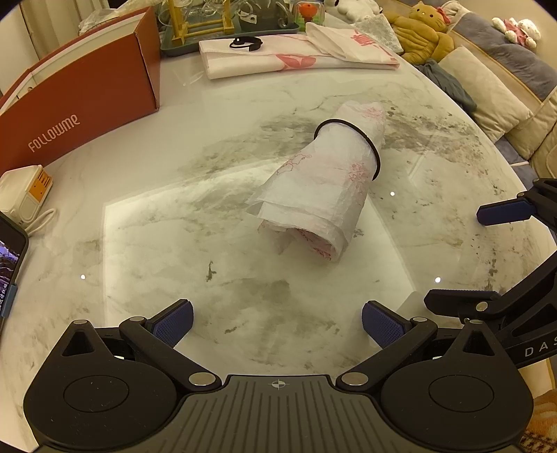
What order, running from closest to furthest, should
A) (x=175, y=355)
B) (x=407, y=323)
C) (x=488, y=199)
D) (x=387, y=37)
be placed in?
(x=175, y=355) < (x=407, y=323) < (x=488, y=199) < (x=387, y=37)

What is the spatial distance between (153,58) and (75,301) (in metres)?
0.31

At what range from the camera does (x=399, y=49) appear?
3.058ft

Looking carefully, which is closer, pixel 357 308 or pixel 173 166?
pixel 357 308

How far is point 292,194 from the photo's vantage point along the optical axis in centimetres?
14.3

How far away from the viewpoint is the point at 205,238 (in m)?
0.18

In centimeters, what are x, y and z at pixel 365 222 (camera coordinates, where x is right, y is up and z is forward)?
(6.5, 1.5, 18.7)

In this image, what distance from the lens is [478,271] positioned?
167 mm

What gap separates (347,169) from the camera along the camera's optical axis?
0.15 metres

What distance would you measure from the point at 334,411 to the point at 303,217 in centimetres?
10.1

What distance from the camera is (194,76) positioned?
292 mm

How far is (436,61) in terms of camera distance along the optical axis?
0.91 metres

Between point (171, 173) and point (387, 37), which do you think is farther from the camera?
point (387, 37)

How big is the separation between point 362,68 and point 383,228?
274 mm

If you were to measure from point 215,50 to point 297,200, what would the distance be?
282mm

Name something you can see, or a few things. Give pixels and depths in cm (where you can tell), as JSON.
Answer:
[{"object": "red cardboard box", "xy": [80, 101], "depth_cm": 19.1}, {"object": "charger", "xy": [23, 192]}, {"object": "rolled white shopping bag", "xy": [324, 181], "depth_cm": 14.5}]

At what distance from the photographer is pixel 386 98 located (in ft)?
0.88

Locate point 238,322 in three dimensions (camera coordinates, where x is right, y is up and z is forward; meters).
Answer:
(-0.024, -0.049, 0.155)
